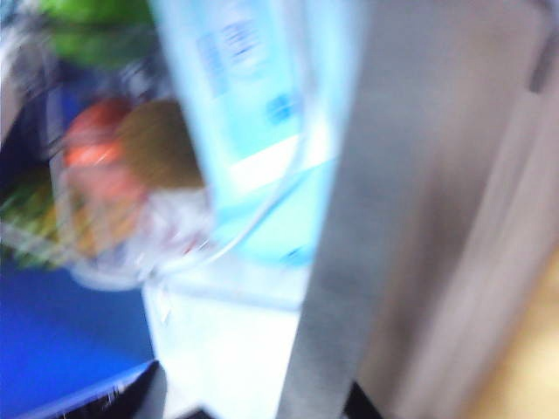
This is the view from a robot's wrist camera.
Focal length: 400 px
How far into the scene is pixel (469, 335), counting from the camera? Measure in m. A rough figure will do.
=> Approximately 0.15m
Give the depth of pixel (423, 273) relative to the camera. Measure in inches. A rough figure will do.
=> Approximately 6in
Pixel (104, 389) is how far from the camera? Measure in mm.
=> Approximately 470mm
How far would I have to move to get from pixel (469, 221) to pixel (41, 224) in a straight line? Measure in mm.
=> Approximately 336mm
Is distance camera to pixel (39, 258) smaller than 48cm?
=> Yes
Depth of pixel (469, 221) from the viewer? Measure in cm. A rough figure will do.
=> Approximately 14cm
